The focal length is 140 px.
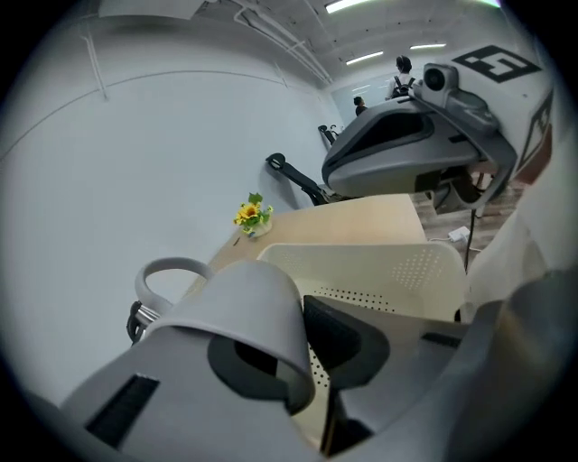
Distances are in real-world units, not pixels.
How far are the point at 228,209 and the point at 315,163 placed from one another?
179.2 cm

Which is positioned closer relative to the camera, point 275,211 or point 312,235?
point 312,235

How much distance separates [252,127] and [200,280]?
4.359ft

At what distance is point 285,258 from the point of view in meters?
0.337

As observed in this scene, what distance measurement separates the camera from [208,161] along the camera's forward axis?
77.1 cm

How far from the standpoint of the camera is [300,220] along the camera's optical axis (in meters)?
0.644

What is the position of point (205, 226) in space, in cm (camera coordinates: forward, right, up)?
(76.2, -52.4, 2.9)

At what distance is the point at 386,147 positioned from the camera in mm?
65

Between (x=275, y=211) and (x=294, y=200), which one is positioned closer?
(x=275, y=211)

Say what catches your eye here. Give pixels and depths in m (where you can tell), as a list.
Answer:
- cup [237, 302]
- basket [389, 262]: 0.215 m

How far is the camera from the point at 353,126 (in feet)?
0.298

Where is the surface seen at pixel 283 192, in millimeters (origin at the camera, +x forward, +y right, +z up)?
(1379, -78, 405)

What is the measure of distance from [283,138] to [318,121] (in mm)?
1770

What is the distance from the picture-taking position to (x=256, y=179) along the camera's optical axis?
111.3cm

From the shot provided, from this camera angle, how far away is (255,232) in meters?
0.667

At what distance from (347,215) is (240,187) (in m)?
0.816

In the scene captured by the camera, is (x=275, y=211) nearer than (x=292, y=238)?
No

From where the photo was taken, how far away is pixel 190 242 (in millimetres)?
682
